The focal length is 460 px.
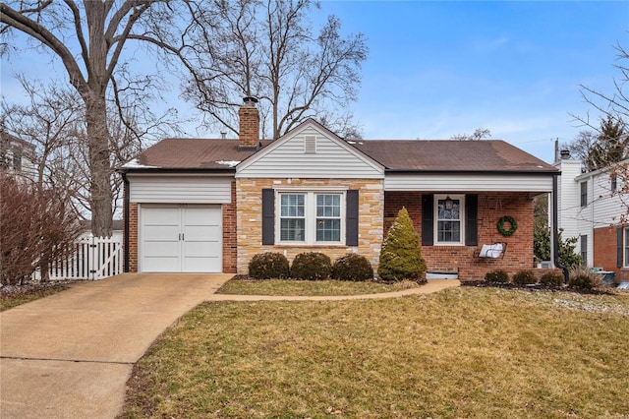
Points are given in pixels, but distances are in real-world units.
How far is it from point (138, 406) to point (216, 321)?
2948 mm

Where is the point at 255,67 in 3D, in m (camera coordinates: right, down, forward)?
(-3.26, -7.80, 25.20)

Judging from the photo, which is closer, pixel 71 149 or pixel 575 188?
pixel 71 149

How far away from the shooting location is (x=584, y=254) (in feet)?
74.0

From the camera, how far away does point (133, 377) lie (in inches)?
203

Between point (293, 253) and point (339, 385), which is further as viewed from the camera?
point (293, 253)

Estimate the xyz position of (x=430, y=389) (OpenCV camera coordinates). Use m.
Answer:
(1.31, 2.02, 5.15)

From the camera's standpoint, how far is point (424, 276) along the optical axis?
12320 millimetres

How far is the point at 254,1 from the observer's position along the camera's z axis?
71.1ft

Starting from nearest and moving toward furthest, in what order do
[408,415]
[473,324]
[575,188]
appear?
[408,415] → [473,324] → [575,188]

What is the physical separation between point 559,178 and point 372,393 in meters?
22.1

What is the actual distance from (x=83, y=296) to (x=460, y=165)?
1037cm

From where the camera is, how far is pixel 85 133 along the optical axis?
14.8 m

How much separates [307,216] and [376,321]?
5712mm

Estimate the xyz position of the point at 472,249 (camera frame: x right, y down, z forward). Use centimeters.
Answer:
(478, 121, 1391)

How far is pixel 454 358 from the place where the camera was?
614cm

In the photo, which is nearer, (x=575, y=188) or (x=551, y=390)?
(x=551, y=390)

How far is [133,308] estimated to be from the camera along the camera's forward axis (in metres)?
8.34

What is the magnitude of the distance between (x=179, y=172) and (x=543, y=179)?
1040 cm

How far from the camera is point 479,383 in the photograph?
5.42m

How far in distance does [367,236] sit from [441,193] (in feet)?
9.72

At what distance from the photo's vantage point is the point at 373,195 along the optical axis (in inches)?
512

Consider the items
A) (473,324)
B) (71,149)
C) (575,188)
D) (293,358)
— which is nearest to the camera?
(293,358)
